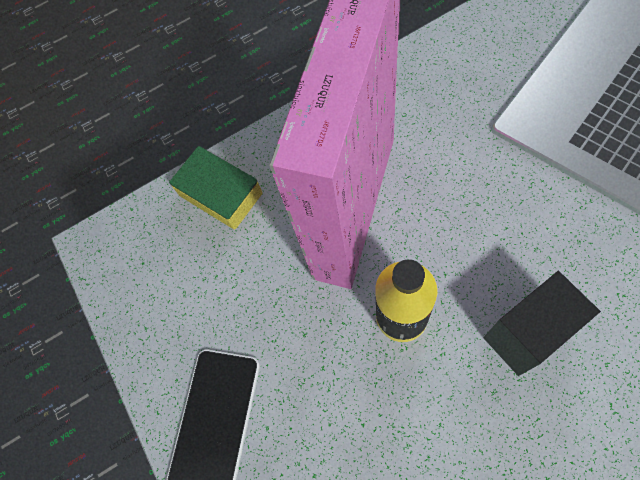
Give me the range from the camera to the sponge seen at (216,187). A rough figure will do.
Approximately 0.70 m.
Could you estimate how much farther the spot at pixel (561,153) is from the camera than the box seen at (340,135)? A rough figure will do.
Roughly 0.29 m farther from the camera.
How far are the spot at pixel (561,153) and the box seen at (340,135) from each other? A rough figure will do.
Around 0.41 m.
